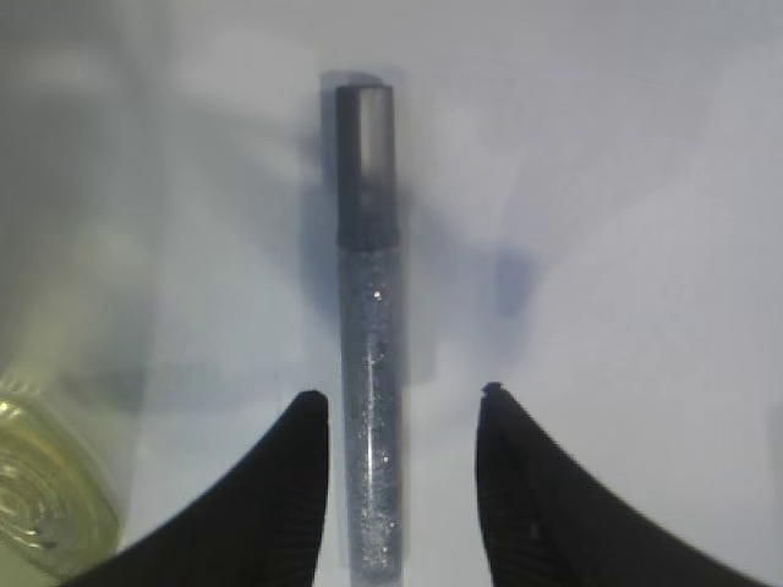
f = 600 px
Operator: What translation, sideways and vertical only, points the jaws at the pen? Reply in plain English.
Robot: Just 7 millimetres left and 4 millimetres up.
Operator: If the hand keeps moving straight where it points, how far until the fingertips are level with the pen? Reply in plain English.
Robot: Close to 17 millimetres.
